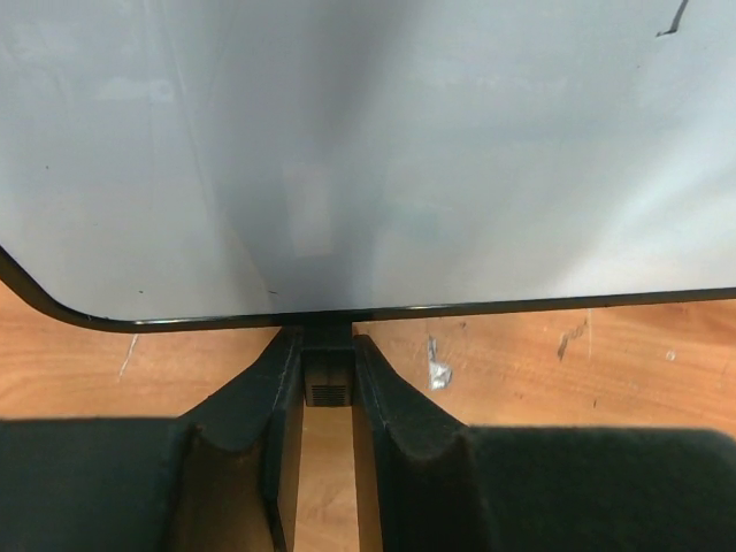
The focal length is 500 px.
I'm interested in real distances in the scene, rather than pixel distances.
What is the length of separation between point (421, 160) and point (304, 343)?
0.214 feet

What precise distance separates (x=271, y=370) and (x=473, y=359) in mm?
77

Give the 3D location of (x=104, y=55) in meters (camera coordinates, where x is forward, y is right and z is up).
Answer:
(0.056, -0.031, 0.026)

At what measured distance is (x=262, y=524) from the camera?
5.9 centimetres

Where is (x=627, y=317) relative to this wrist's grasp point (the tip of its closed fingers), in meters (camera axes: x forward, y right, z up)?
(0.021, 0.097, 0.006)

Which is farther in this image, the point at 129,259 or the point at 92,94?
the point at 129,259

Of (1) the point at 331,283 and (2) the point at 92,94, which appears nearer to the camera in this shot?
(2) the point at 92,94

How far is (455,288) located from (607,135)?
51 mm

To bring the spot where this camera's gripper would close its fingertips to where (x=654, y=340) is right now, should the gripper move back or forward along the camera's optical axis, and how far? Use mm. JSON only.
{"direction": "forward", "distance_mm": 23}

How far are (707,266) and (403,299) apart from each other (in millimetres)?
76

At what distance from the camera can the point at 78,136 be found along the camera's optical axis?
66 mm

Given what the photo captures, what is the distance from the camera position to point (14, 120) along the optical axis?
0.203 ft

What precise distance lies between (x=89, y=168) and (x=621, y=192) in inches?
3.59

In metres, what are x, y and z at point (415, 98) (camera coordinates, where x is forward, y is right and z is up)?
(0.069, 0.006, 0.024)

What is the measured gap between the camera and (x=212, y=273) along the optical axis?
0.334ft

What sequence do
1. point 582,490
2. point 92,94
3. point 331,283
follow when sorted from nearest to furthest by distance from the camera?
point 582,490, point 92,94, point 331,283

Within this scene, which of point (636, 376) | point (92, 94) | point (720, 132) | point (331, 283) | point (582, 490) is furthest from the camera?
point (636, 376)

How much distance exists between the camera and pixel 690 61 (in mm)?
69

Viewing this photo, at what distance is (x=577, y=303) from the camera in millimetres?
139

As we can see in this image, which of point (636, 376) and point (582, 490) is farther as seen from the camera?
point (636, 376)

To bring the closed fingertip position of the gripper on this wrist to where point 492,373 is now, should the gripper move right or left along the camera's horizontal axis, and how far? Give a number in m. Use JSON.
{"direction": "right", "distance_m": 0.051}

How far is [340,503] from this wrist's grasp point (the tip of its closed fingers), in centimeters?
5.3

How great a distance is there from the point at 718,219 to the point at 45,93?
123 millimetres

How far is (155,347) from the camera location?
5.65 inches

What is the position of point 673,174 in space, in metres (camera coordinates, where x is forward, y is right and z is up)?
(0.091, 0.054, 0.018)

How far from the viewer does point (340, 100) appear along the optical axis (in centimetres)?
6.7

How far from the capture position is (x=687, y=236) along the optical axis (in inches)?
4.43
